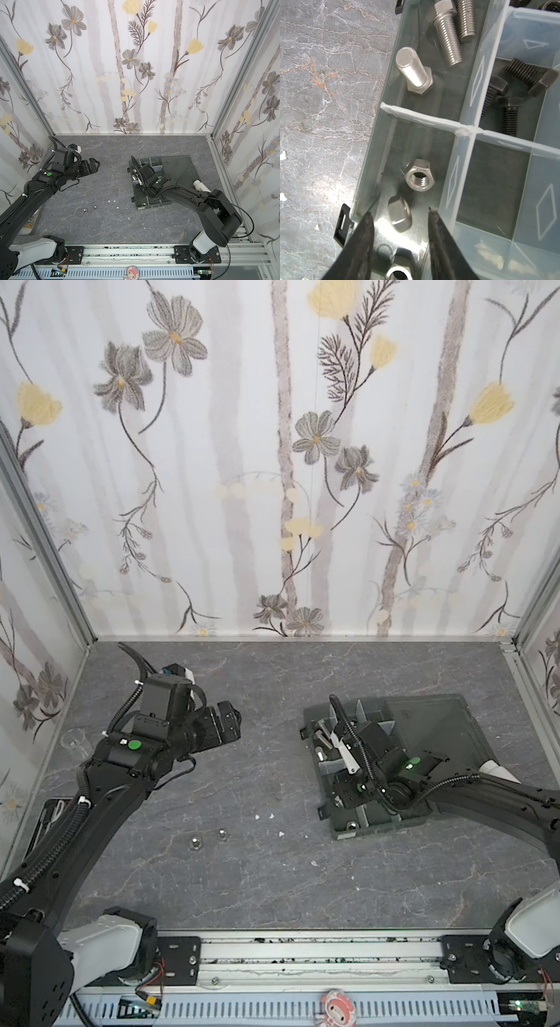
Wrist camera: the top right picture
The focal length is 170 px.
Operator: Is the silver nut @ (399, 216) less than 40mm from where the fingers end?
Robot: No
